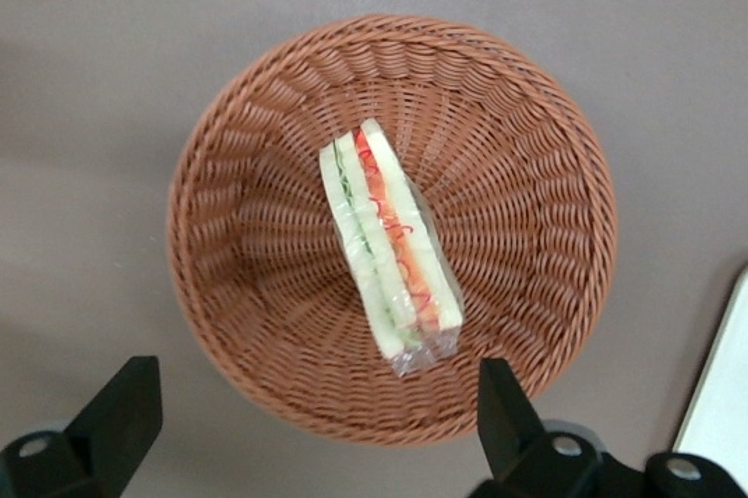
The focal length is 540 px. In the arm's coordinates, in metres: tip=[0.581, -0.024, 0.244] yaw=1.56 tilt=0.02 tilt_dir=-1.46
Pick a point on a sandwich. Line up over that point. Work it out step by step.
Sandwich: at (390, 249)
Spot straight below the gripper: (347, 237)
Error right in the picture ≈ 0.024 m
Error up in the picture ≈ -0.004 m
Picture right, in the arm's axes = (cos(yaw), sin(yaw)) = (cos(1.56), sin(1.56)) = (0.011, 1.000)
Picture up, in the arm's axes = (-sin(yaw), cos(yaw)) = (-1.000, 0.011)
Move = error right · picture right + error up · picture up = 0.024 · (0.011, 1.000) + (-0.004) · (-1.000, 0.011) = (0.004, 0.024) m
New position = tip + move = (0.581, -0.024) + (0.004, 0.024) = (0.585, 0.000) m
Length of the move = √(0.004² + 0.024²) = 0.024 m
Already lined up (within 0.02 m)? 0.024 ≥ 0.02, so no
